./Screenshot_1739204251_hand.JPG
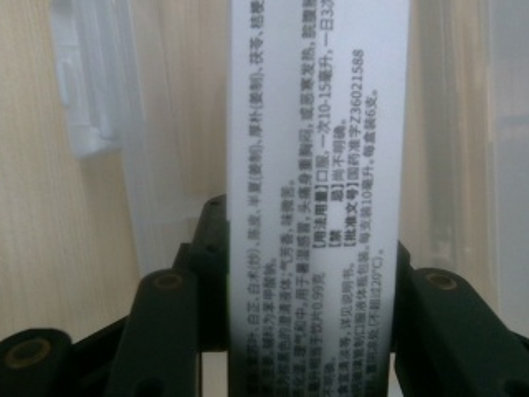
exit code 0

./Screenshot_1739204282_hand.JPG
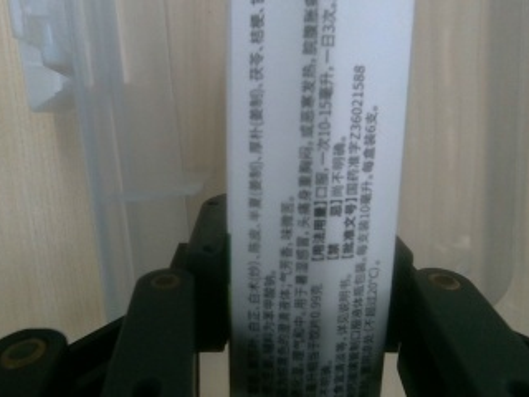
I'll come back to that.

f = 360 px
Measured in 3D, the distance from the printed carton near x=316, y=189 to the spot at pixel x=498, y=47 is 18.1 cm.
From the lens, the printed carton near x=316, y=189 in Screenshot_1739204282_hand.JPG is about 6.6 cm away.
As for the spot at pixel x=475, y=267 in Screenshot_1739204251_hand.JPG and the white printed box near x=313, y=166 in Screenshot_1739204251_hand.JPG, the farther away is the spot at pixel x=475, y=267 in Screenshot_1739204251_hand.JPG.
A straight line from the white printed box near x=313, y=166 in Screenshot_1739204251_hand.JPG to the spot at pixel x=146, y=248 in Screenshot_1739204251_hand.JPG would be 18.4 cm long.
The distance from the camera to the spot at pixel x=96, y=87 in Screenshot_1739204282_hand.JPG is 17.1 cm.
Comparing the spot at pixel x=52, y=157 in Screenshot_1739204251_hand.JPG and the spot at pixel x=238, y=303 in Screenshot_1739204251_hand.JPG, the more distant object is the spot at pixel x=52, y=157 in Screenshot_1739204251_hand.JPG.
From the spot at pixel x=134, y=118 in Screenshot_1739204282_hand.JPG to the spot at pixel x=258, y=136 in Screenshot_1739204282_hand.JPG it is 12.9 cm.
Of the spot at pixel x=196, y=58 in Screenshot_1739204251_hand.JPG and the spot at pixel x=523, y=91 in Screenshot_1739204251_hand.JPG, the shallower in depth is the spot at pixel x=196, y=58 in Screenshot_1739204251_hand.JPG.
